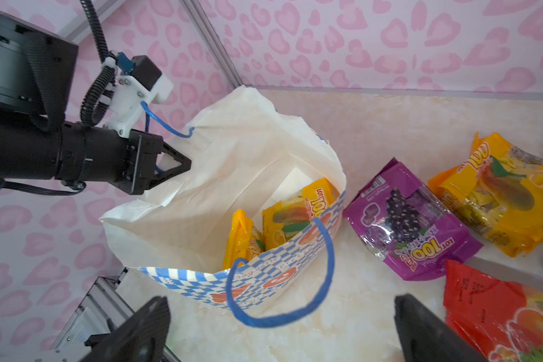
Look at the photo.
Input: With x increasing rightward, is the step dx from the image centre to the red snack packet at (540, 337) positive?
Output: yes
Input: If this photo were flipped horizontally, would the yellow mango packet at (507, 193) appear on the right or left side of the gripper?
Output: left
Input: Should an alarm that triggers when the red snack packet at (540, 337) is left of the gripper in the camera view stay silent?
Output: yes
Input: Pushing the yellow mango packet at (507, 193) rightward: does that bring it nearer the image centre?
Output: no
